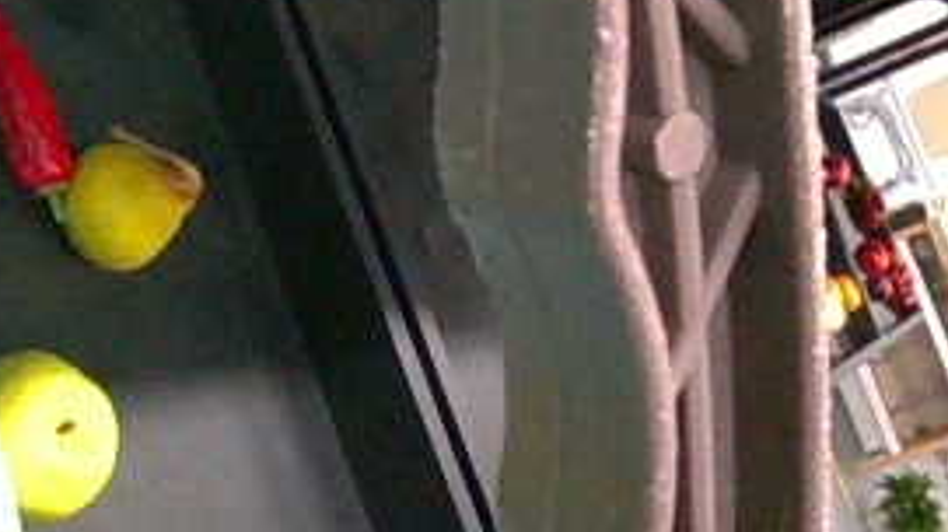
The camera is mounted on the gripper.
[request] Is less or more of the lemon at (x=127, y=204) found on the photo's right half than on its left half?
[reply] less
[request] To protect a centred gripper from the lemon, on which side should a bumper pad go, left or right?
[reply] left
